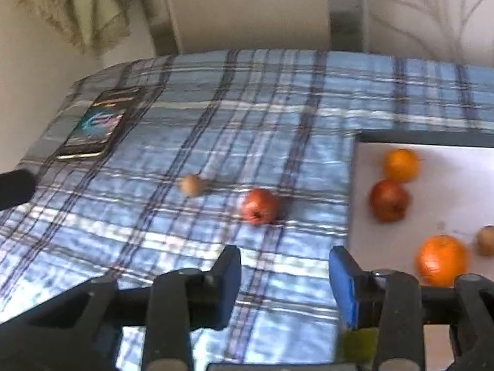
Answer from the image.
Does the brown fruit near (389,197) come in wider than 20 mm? Yes.
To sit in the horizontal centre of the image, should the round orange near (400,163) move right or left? Left.
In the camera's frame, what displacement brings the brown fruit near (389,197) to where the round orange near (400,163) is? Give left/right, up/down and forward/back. 21 mm to the right, then 27 mm up, then 39 mm forward.
